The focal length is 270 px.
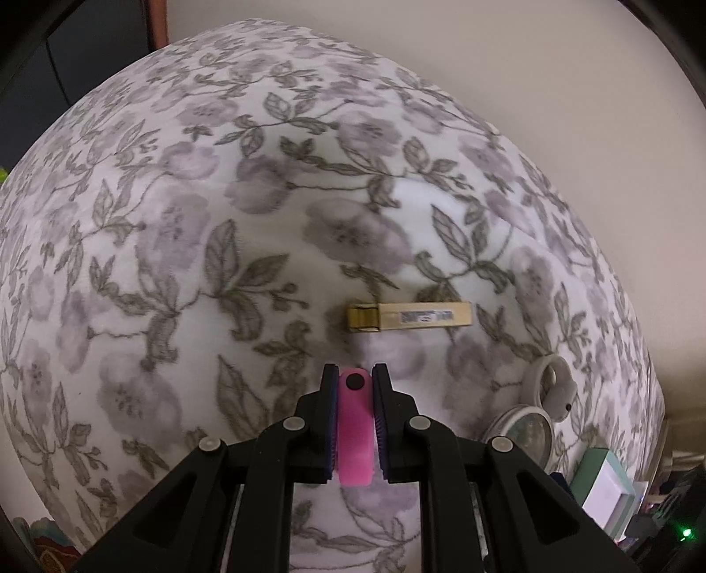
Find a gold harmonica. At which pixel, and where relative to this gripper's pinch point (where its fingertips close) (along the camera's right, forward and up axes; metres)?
[408, 317], offset (0.033, 0.025, 0.027)

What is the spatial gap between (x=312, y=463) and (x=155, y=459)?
139 mm

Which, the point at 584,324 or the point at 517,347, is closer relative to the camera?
the point at 517,347

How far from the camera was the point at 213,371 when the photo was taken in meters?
0.143

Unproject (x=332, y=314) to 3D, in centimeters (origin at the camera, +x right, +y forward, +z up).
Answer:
(-1.2, 16.8, -0.7)

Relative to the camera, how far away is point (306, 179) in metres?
0.192

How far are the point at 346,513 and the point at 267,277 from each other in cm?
16.0

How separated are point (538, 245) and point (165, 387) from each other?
331 millimetres

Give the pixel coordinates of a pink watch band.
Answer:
(353, 432)

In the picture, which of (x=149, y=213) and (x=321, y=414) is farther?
(x=149, y=213)

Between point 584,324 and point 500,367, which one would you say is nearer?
point 500,367

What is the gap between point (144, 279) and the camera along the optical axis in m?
0.147

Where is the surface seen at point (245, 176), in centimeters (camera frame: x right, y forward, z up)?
(-8.3, 18.4, 9.8)

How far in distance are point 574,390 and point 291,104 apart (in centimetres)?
36.8

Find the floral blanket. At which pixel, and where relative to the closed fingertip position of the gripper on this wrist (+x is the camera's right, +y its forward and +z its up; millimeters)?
(198,247), offset (-103, 30, 73)

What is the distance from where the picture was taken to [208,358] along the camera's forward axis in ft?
0.476

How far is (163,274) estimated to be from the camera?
0.151 metres

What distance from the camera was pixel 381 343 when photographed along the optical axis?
169mm

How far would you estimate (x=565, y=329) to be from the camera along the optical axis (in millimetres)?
205

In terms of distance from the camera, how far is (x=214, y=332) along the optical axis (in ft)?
0.492
